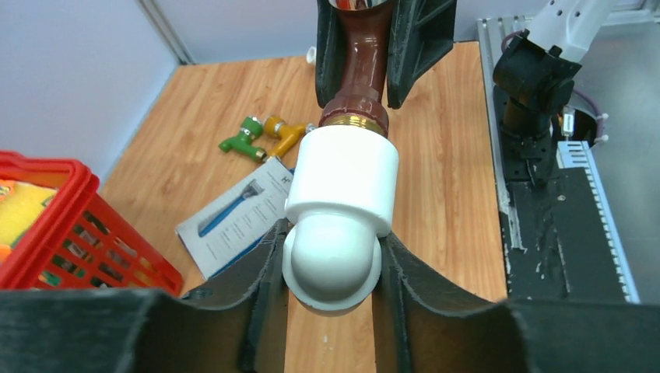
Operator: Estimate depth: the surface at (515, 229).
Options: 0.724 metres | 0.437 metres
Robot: 0.437 metres
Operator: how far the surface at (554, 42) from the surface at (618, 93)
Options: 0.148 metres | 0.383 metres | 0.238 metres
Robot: 0.238 metres
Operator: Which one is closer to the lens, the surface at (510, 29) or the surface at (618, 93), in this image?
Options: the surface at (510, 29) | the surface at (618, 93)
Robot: the surface at (618, 93)
